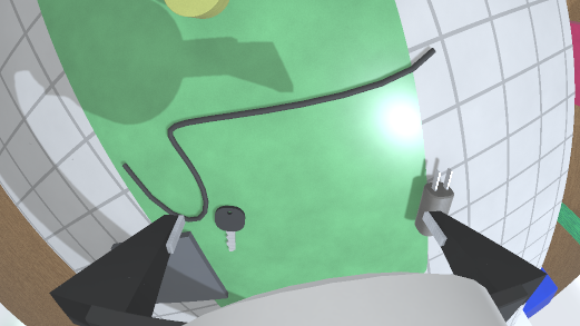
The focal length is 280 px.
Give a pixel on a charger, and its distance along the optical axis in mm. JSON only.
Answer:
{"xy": [434, 199], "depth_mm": 207}

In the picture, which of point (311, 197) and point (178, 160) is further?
point (311, 197)

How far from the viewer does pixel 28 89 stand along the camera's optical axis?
0.517 ft

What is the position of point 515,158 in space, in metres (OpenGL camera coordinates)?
(0.241, 0.005, -0.225)

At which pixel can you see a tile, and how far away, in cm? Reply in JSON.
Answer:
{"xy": [188, 275], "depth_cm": 25.1}

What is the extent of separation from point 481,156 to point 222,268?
27.8cm

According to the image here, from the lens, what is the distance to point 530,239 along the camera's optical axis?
29.6 centimetres

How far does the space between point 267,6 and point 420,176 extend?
0.182 metres

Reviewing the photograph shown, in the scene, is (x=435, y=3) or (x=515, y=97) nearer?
(x=435, y=3)

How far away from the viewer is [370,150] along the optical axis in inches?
8.20

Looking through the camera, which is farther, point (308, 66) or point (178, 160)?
point (178, 160)

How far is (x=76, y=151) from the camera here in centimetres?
18.9

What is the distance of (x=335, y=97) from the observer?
18.3 cm

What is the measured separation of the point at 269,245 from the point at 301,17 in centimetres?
19.2

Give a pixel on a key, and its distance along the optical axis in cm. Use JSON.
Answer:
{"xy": [229, 223], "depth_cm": 22.7}

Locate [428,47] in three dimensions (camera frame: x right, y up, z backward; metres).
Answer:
(0.102, 0.084, -0.173)

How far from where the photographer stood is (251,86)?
0.180 meters

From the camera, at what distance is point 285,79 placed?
0.179 m

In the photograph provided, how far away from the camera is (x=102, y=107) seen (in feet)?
0.574

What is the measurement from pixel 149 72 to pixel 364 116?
157 millimetres
